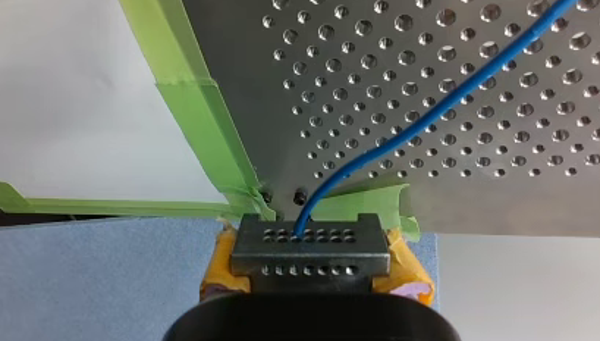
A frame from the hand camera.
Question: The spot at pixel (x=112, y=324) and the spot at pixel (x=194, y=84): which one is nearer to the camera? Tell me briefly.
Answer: The nearer one is the spot at pixel (x=194, y=84).

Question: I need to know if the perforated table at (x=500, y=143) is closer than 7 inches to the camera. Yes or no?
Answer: No

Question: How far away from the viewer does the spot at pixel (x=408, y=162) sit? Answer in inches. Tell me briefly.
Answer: Roughly 11.9 inches from the viewpoint.

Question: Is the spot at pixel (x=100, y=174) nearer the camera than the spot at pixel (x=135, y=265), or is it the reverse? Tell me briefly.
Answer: That would be the spot at pixel (x=100, y=174).

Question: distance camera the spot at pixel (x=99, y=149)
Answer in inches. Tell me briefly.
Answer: Close to 14.6 inches.

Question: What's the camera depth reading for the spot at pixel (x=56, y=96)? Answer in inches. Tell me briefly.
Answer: It's about 13.1 inches away.

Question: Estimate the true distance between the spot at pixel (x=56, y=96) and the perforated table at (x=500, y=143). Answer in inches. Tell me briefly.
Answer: Looks like 12.3 inches.

